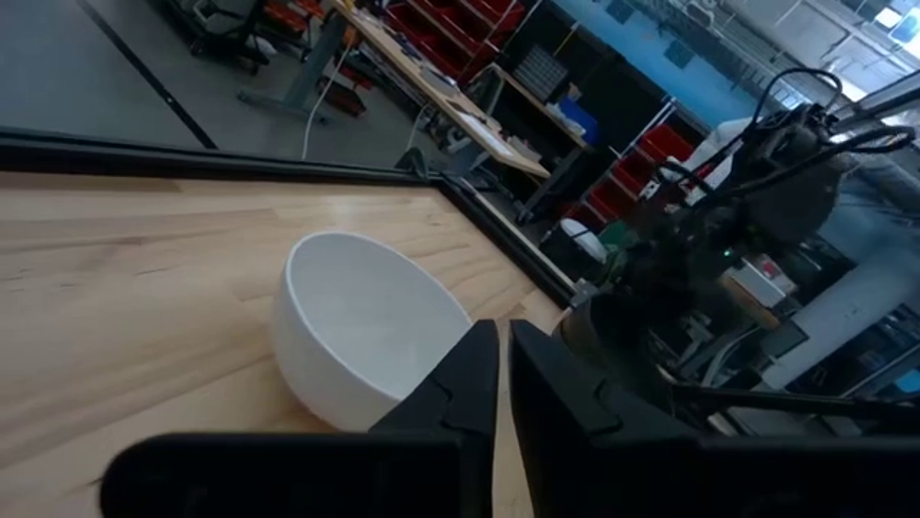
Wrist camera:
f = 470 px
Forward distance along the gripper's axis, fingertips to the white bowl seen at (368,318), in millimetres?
approximately 217 mm

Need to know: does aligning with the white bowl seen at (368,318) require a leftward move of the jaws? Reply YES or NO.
YES

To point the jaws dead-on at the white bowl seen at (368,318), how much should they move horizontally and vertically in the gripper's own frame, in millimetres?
left: 81 mm, down: 102 mm

